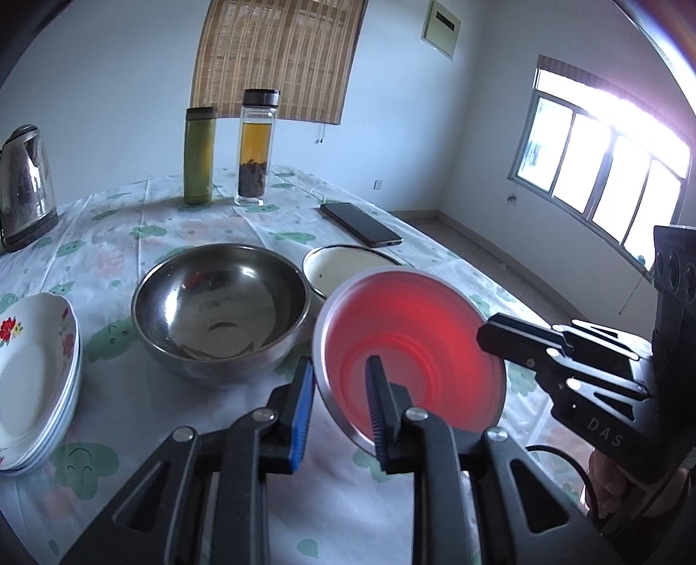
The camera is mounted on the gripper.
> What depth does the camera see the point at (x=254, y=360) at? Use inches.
The camera is 5.4 inches from the point at (x=254, y=360).
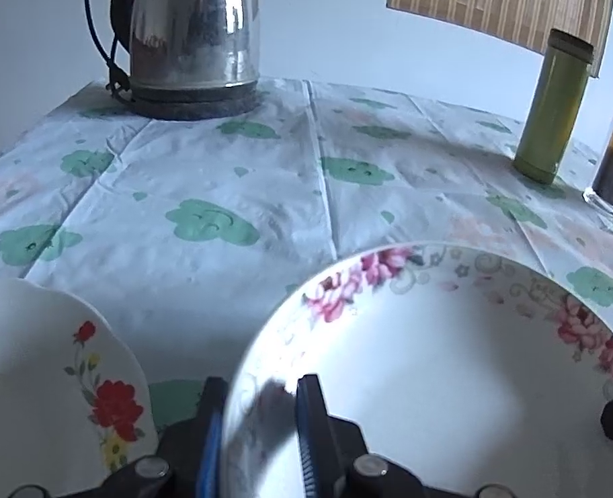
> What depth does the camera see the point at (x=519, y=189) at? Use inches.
The camera is 15.8 inches from the point at (x=519, y=189).
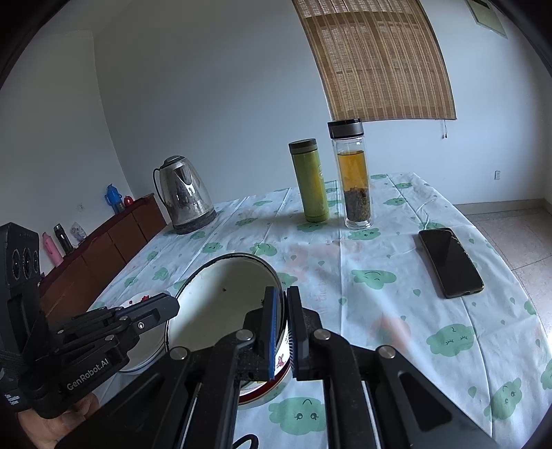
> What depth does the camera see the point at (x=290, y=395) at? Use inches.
The camera is 7.1 inches from the point at (x=290, y=395).
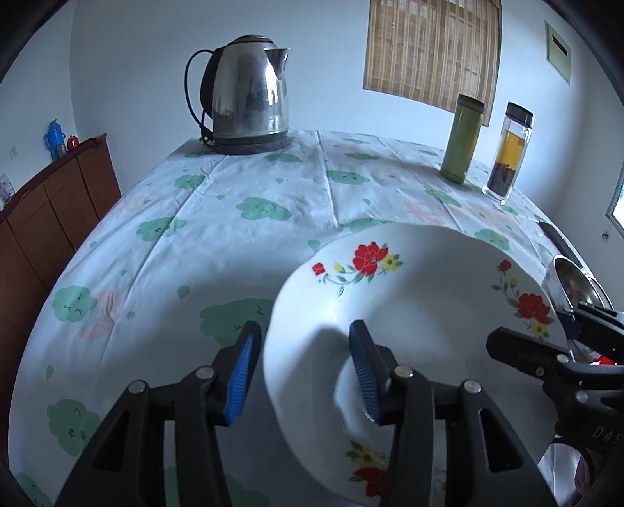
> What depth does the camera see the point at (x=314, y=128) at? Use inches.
The camera is 58.7 inches from the point at (x=314, y=128).
